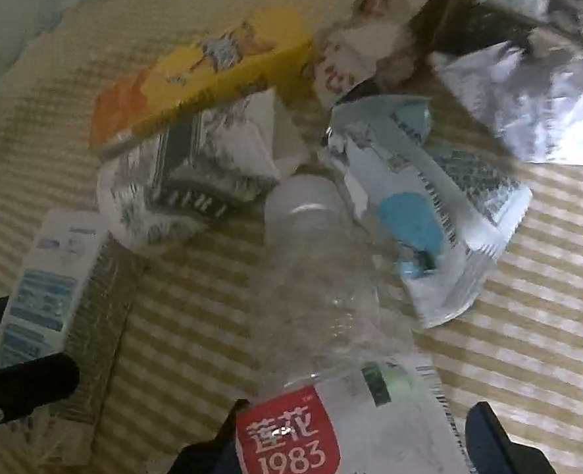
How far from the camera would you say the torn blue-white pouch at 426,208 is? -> Roughly 0.131 m.
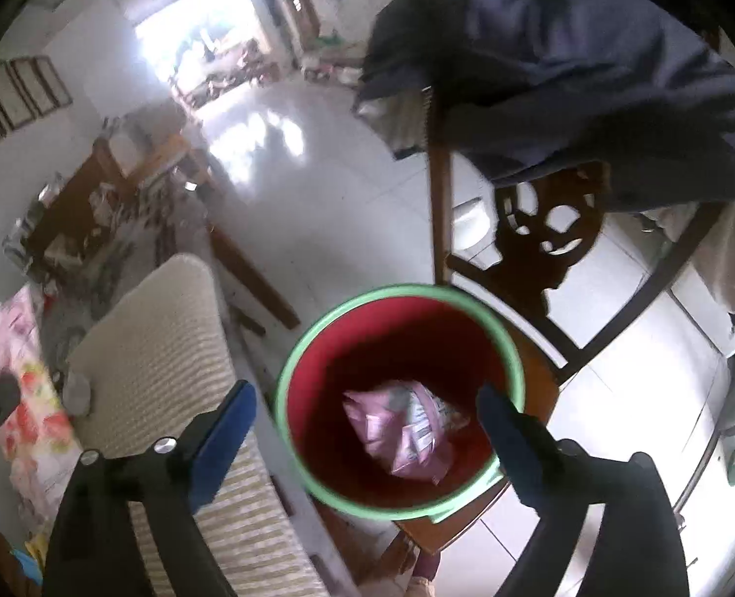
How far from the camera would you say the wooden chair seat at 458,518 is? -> Roughly 0.376 m.
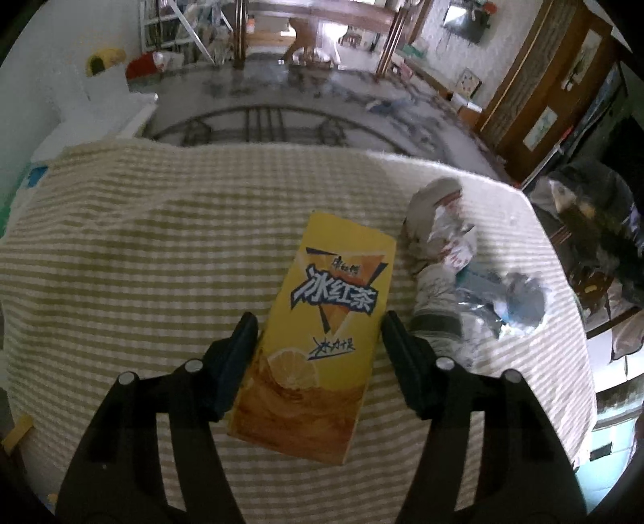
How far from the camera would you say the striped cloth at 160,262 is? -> Roughly 0.162 m.
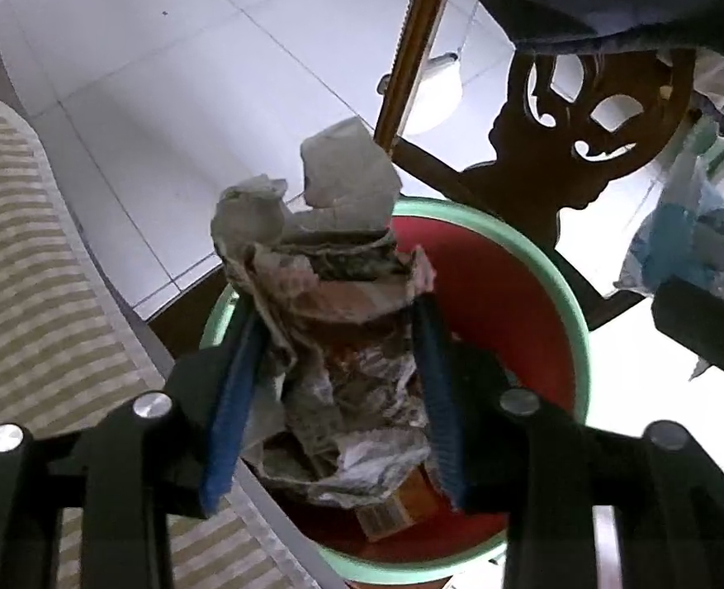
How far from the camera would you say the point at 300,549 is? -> Roughly 0.193 m.
